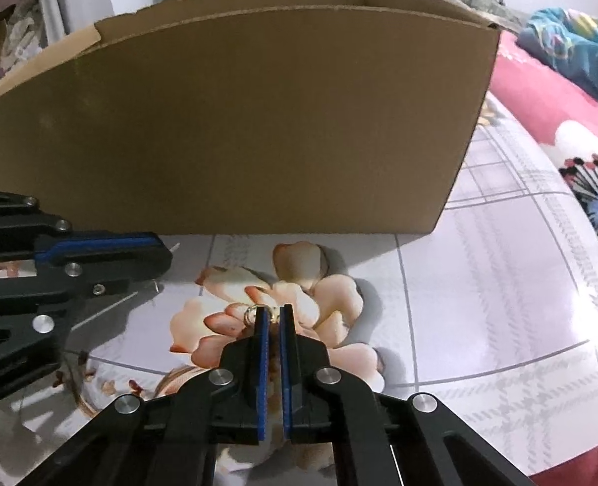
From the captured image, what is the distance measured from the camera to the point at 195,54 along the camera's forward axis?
8.2 centimetres

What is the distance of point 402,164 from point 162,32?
0.348 ft

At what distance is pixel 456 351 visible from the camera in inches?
4.73

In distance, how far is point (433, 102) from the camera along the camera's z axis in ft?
0.32

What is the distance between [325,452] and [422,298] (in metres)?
0.08

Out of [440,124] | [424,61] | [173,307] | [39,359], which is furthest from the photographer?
[173,307]

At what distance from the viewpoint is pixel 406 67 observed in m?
0.09

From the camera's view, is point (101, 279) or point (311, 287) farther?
point (311, 287)

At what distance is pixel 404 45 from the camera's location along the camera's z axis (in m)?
0.08

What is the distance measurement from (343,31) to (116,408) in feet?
0.41

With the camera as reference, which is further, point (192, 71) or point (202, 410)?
point (192, 71)

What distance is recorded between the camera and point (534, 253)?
13.7 centimetres

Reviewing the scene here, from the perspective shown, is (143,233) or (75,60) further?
(143,233)

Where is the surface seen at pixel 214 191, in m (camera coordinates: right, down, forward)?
(-0.039, -0.024, 0.138)

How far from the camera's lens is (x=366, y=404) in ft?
0.21

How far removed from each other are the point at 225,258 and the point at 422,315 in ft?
0.34

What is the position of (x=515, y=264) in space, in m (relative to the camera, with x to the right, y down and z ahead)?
(0.121, 0.012, 0.138)

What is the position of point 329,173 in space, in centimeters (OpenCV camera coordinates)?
(1.3, -3.0, 12.8)

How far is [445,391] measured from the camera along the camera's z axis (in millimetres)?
110

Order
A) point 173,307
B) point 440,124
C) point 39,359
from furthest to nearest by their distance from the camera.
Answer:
point 173,307, point 440,124, point 39,359

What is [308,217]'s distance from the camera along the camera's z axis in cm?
15.3

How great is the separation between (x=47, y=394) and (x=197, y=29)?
184 mm

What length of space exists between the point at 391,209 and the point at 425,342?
6.6 cm
